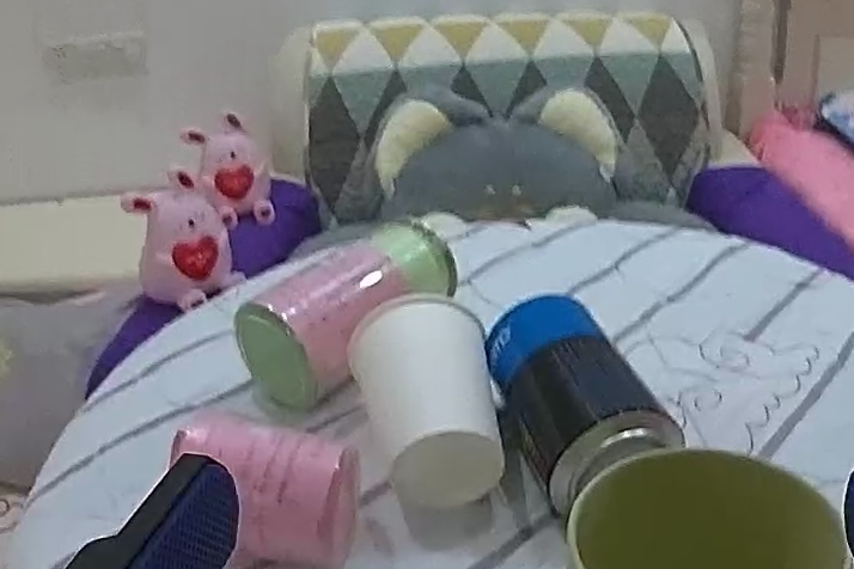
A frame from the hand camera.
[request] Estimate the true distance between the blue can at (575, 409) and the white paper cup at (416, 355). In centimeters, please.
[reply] About 7.9 cm.
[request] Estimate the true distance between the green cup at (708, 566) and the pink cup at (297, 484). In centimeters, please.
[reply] About 15.6 cm.
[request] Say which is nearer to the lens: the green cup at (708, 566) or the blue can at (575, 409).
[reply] The green cup.
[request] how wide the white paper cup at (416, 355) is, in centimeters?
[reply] About 5.7 cm.
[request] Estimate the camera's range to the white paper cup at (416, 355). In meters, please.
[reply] About 0.334 m.
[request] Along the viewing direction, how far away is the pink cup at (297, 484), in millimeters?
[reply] About 266 mm.
